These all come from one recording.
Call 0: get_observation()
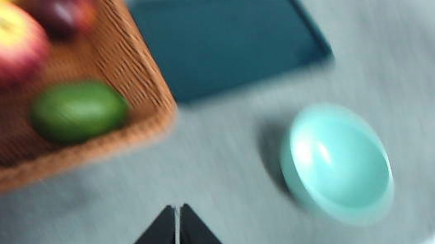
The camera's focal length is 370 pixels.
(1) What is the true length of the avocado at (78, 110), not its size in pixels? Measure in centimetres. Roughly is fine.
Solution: 8
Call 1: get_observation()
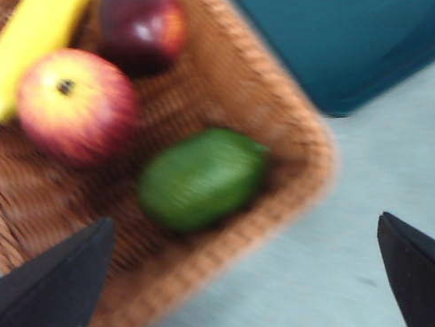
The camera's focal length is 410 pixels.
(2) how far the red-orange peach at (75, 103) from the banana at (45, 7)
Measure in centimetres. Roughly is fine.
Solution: 10
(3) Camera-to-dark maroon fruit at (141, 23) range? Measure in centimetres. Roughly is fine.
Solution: 28
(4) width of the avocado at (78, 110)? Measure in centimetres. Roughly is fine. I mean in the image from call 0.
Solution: 5
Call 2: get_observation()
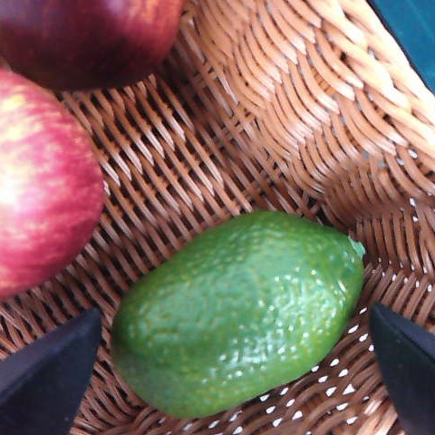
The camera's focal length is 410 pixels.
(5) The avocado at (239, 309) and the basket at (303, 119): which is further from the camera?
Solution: basket
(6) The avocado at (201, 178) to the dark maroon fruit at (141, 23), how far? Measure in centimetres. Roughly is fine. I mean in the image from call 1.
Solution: 12
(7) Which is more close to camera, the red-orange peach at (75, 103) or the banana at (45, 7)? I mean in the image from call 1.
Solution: red-orange peach
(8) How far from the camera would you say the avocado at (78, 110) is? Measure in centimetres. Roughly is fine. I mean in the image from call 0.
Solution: 32
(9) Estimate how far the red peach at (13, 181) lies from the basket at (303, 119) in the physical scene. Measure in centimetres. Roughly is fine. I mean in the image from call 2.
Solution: 9
